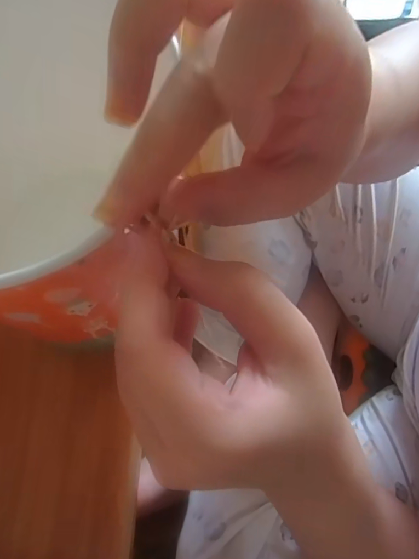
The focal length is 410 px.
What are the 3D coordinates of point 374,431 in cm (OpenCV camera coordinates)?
(18.9, 17.6, 43.1)

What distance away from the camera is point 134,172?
13.7 centimetres

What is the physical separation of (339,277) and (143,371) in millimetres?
442

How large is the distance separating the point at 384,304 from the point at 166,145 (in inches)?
17.40

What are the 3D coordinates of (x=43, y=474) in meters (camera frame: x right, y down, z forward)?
(-0.106, 0.125, 0.238)

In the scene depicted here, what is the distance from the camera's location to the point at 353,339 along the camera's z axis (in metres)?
0.600

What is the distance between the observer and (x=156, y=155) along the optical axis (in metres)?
0.137

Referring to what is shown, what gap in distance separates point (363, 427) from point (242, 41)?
0.435m

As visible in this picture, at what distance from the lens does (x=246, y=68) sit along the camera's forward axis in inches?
4.83

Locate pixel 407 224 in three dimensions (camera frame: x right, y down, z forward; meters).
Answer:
(0.226, -0.052, 0.487)

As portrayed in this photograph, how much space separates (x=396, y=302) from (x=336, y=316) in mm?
107

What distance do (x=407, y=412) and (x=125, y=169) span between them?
0.423 meters

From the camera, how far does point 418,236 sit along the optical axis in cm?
48.6

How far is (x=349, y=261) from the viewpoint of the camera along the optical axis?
0.507 m

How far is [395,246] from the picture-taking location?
48.5 cm

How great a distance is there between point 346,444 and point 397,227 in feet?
1.211

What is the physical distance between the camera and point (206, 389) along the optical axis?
129mm

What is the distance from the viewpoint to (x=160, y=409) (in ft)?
0.395
